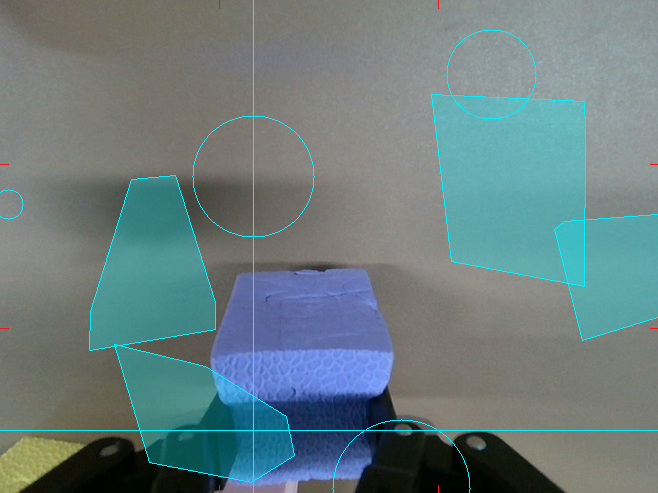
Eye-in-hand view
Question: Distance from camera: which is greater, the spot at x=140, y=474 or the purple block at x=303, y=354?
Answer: The purple block at x=303, y=354

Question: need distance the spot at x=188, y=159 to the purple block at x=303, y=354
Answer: 12.2cm

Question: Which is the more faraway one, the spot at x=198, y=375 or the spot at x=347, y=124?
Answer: The spot at x=198, y=375

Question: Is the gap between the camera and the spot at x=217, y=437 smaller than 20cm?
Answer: Yes

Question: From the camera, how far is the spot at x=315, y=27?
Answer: 18.0cm

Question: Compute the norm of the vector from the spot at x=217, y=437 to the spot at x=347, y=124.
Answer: 14.1cm

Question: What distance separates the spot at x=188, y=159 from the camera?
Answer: 19.7cm

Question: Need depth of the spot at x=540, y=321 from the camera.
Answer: 20.7cm

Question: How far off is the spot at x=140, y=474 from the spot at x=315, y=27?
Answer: 18.3cm

